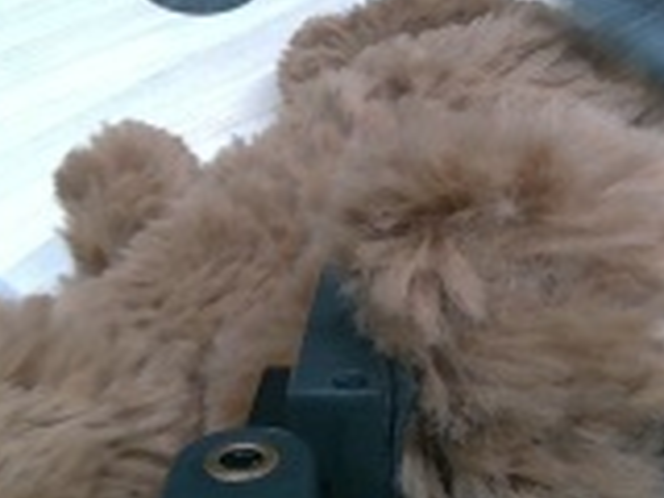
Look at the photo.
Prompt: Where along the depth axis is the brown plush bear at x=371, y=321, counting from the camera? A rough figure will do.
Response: I'd estimate 0.09 m.

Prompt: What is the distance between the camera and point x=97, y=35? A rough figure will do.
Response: Maybe 0.34 m.

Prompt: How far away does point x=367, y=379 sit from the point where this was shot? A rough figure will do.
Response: Somewhere near 0.08 m.

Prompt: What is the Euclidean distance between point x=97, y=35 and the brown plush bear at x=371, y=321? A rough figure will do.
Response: 0.28 m or so.

